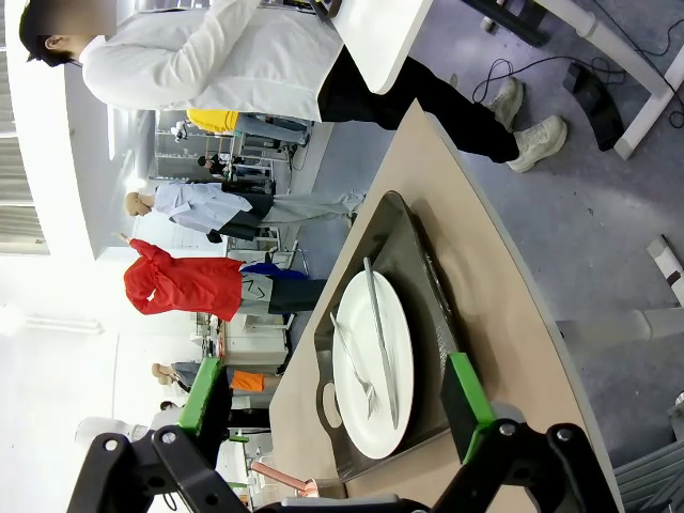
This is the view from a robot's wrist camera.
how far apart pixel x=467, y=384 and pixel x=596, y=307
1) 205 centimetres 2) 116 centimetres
2
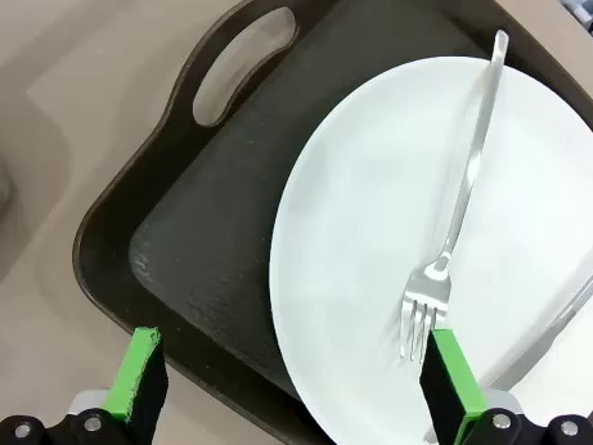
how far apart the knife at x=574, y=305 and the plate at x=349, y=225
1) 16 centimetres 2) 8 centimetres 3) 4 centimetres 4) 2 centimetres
1
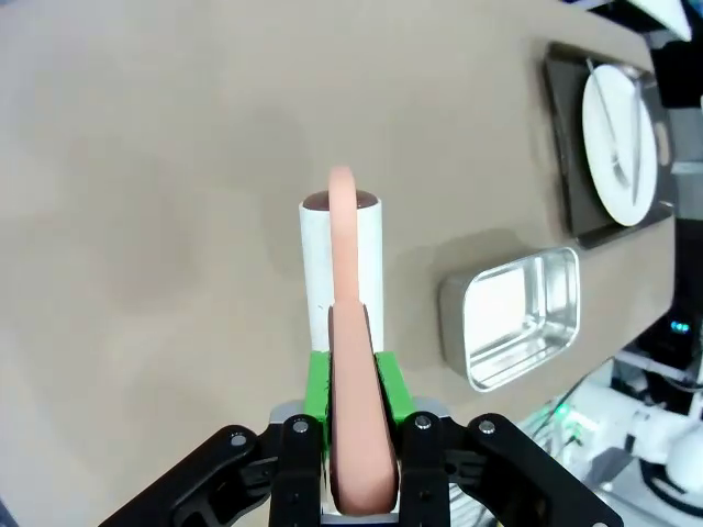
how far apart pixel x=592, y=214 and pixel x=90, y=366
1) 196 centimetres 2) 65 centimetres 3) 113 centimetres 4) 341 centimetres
2
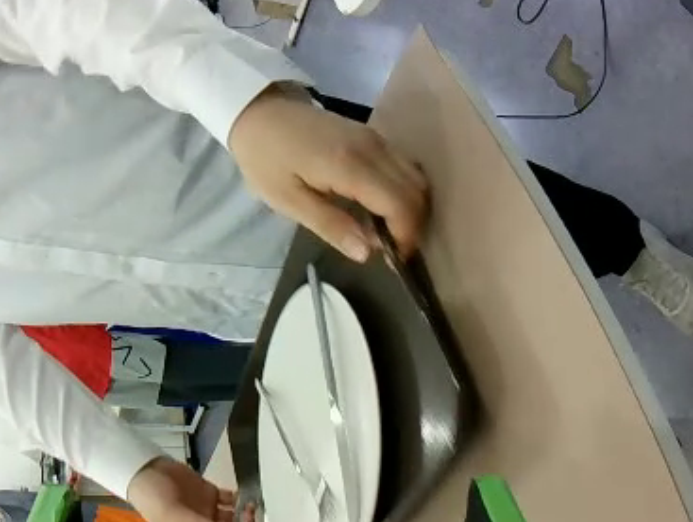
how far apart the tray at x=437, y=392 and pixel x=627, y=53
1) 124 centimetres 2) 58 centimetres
1
